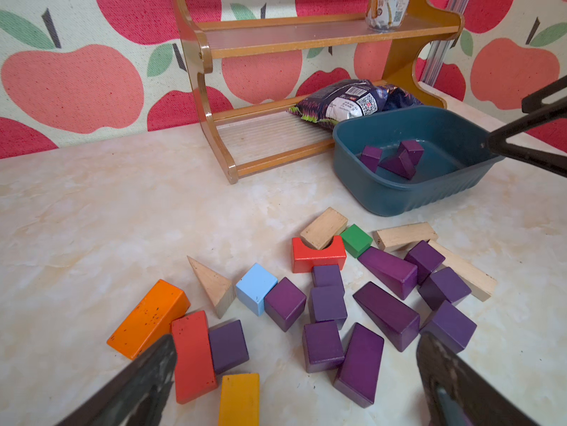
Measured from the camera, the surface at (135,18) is 39.2cm away.
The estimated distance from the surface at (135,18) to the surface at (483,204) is 61.7cm.
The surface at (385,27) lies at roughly 38.1cm from the camera.
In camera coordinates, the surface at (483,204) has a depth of 34.9cm.
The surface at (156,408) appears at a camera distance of 8.6cm.
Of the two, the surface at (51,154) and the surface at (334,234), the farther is the surface at (51,154).
